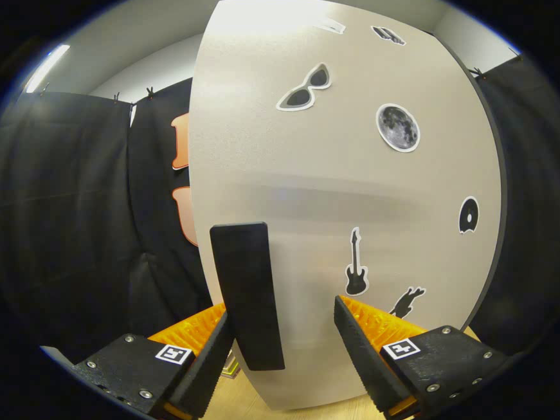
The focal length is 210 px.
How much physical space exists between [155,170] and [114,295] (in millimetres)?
680

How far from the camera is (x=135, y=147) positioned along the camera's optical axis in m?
0.856

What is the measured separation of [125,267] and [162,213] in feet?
1.140

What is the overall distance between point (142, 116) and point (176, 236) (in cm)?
79.7

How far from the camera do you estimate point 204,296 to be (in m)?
0.810

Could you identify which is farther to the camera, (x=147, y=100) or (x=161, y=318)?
(x=147, y=100)

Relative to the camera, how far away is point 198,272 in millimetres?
813

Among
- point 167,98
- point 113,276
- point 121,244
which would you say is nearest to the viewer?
point 113,276

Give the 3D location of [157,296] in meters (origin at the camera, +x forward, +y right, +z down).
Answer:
(0.803, -0.591, 0.473)

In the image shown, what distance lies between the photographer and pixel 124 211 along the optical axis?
2.609 ft

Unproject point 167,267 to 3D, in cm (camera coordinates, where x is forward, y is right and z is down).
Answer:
(82.8, -51.3, 29.9)

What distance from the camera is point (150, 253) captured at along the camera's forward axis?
831 millimetres

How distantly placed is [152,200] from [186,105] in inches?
21.03

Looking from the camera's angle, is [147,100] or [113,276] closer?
[113,276]

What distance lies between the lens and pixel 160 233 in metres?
0.826

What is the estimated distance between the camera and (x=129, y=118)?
2.861 ft

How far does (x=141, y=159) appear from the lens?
2.775 feet
